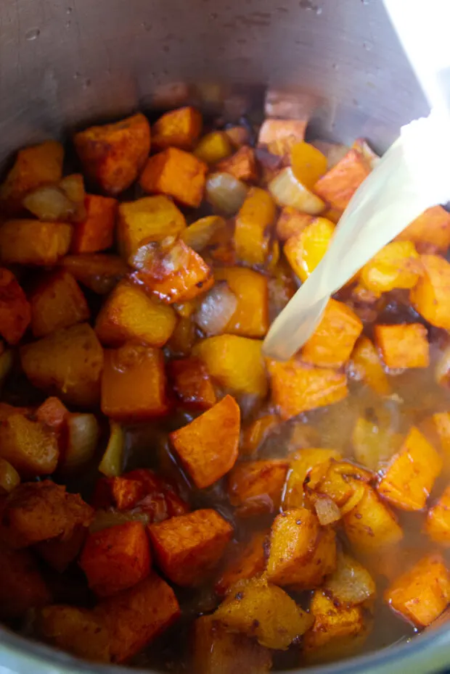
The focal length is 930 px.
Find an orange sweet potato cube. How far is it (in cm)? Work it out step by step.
Position in the image: (210, 443)
Endpoints: (193, 480), (231, 396)
Apparent span = sqrt((231 - 193)^2 + (480 - 396)^2) = 92 px
Physical span ≈ 2.9 cm
Distance from the camera = focal length * physical span / apparent span = 930 * 2.9 / 92 = 29.3 cm
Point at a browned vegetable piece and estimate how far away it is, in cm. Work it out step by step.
Position in the image: (66, 364)
Endpoints: (22, 346), (99, 380)
Apparent span = sqrt((99 - 22)^2 + (380 - 346)^2) = 84 px
Physical span ≈ 2.6 cm
Distance from the camera = focal length * physical span / apparent span = 930 * 2.6 / 84 = 28.8 cm
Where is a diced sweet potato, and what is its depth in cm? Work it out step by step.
Position in the image: (263, 614)
Endpoints: (224, 600), (306, 629)
Apparent span = sqrt((306 - 224)^2 + (629 - 600)^2) = 87 px
Physical span ≈ 2.4 cm
Distance from the camera = focal length * physical span / apparent span = 930 * 2.4 / 87 = 25.7 cm
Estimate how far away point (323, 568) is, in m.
0.27
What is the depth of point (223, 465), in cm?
29.0
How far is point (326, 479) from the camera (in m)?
0.29
